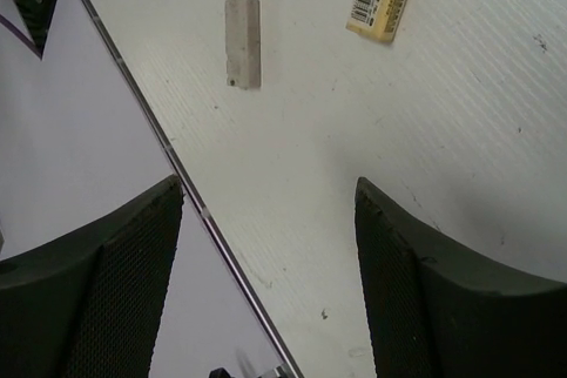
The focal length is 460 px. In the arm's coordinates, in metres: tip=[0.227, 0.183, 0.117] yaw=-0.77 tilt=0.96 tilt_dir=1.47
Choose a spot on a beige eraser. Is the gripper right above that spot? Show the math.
Beige eraser: pixel (380, 1)
Going straight down, the gripper lands at: (417, 140)
Offset right in the picture ≈ -0.015 m
Offset up in the picture ≈ 0.066 m
Picture right, in the arm's axes = (cos(yaw), sin(yaw)) = (cos(-0.77), sin(-0.77)) = (0.718, -0.696)
Picture up, in the arm's axes = (-sin(yaw), cos(yaw)) = (0.696, 0.718)
Move = offset right * picture right + offset up * picture up = -0.015 * (0.718, -0.696) + 0.066 * (0.696, 0.718) = (0.035, 0.058) m
Target = tip + move = (0.227, 0.183) + (0.035, 0.058) = (0.262, 0.241) m
Length of the move = sqrt(0.035^2 + 0.058^2) = 0.068 m
Lined up (within 0.02 m)? 0.068 >= 0.02, so no
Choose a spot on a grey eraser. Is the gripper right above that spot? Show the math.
Grey eraser: pixel (243, 42)
Going straight down, the gripper lands at: (417, 140)
Offset right in the picture ≈ -0.112 m
Offset up in the picture ≈ 0.048 m
Picture right, in the arm's axes = (cos(yaw), sin(yaw)) = (cos(-0.77), sin(-0.77)) = (0.718, -0.696)
Picture up, in the arm's axes = (-sin(yaw), cos(yaw)) = (0.696, 0.718)
Move = offset right * picture right + offset up * picture up = -0.112 * (0.718, -0.696) + 0.048 * (0.696, 0.718) = (-0.047, 0.112) m
Target = tip + move = (0.227, 0.183) + (-0.047, 0.112) = (0.180, 0.295) m
Length of the move = sqrt((-0.047)^2 + 0.112^2) = 0.121 m
Lined up (within 0.02 m)? 0.121 >= 0.02, so no
